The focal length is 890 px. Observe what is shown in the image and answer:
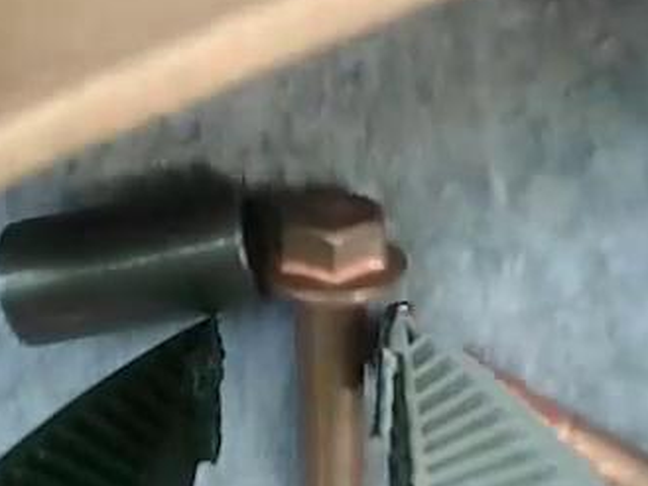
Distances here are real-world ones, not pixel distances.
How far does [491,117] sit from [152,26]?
0.049 meters

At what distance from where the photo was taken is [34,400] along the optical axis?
0.467ft

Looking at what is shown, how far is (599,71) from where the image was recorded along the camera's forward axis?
122 mm

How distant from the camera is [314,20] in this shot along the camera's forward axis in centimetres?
7.0

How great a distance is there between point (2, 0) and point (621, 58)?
8.5 cm

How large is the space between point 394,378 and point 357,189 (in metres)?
0.029

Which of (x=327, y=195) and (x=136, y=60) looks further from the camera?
(x=327, y=195)

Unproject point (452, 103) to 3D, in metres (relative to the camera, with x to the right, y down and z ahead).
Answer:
(0.018, -0.019, 0.124)

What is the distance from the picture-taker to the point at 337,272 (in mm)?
119

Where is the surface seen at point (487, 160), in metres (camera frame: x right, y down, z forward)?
(0.023, -0.012, 0.127)

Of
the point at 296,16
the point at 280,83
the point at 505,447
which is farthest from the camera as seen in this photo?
the point at 280,83

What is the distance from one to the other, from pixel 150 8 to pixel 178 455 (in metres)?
0.060

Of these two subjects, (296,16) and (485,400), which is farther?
(485,400)

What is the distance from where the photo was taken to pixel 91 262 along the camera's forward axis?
0.393ft

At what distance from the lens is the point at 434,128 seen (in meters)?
0.125

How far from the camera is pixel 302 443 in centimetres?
13.5

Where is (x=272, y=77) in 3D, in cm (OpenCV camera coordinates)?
(-0.7, -2.3, 12.4)

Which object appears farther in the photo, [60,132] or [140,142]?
[140,142]

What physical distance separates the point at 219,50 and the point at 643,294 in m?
0.085

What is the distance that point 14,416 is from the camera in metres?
0.143

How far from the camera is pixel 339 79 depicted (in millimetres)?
124

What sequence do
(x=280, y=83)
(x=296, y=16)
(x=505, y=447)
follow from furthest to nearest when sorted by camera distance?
1. (x=280, y=83)
2. (x=505, y=447)
3. (x=296, y=16)

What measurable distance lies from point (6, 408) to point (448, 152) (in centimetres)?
8.1
